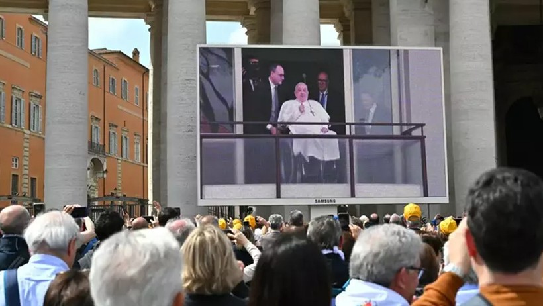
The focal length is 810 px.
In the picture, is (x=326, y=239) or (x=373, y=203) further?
(x=373, y=203)

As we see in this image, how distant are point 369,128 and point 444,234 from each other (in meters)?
15.3

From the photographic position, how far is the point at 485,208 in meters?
2.94

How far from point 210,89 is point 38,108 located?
35843mm

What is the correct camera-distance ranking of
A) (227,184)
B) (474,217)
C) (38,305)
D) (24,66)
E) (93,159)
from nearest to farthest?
(474,217), (38,305), (227,184), (24,66), (93,159)

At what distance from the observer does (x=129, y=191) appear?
7294 centimetres

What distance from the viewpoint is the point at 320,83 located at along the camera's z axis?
2567 cm

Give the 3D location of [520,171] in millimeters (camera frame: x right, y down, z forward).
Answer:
(958, 73, 3125)

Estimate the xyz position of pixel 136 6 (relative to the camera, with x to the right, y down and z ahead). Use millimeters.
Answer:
(-6665, -7219, 39906)

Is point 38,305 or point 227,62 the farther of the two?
point 227,62

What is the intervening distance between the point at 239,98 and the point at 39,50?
36.4 m

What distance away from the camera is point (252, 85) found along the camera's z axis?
25.4 meters

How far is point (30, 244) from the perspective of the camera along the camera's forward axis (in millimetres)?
5852

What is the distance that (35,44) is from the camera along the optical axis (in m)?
57.0

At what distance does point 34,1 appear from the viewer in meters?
37.7

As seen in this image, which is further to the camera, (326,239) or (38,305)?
(326,239)

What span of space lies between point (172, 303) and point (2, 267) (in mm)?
4455

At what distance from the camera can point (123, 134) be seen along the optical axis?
73438 millimetres

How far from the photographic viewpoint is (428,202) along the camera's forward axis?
82.0 ft

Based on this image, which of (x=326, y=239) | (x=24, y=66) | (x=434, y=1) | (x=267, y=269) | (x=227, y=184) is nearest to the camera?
(x=267, y=269)

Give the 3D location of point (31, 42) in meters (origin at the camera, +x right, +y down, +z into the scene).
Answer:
(-16.63, -7.64, 56.16)

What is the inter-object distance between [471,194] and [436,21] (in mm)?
29578

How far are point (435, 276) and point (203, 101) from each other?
1950 cm
